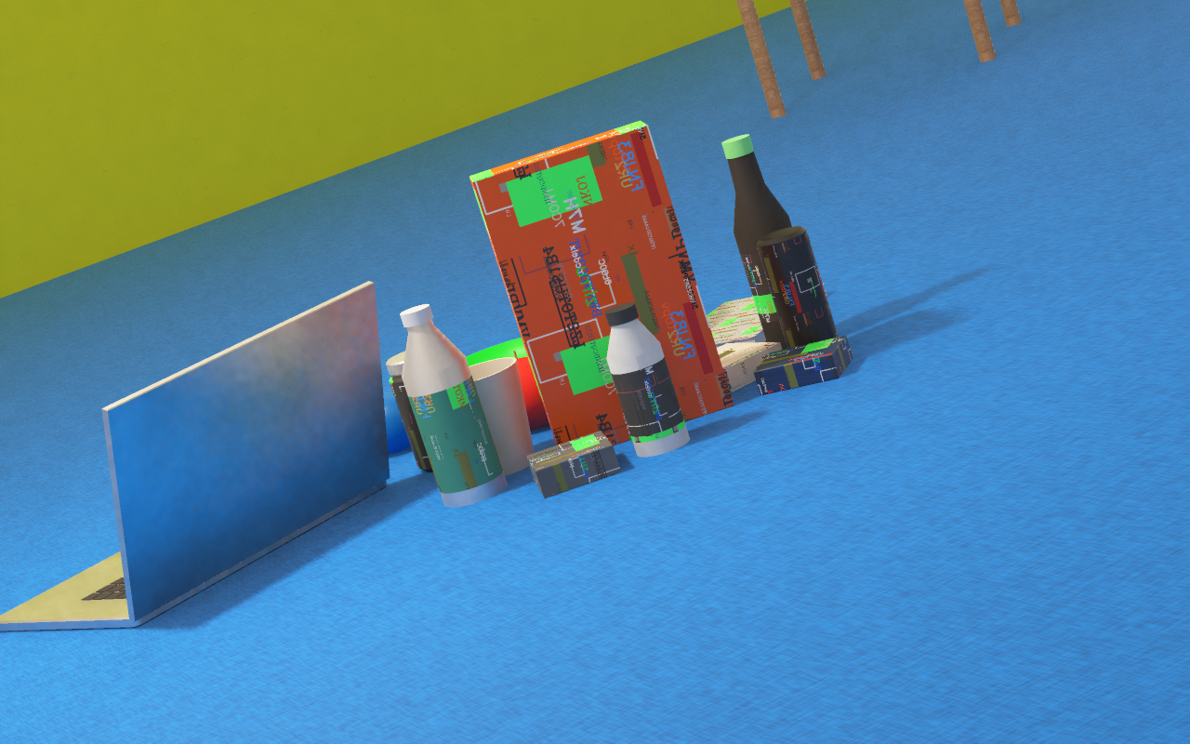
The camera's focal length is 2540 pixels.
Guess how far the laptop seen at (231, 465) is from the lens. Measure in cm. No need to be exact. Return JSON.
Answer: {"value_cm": 245}
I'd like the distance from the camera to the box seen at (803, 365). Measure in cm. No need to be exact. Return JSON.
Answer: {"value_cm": 250}
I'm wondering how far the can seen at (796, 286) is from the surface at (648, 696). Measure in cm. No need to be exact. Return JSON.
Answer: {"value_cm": 87}
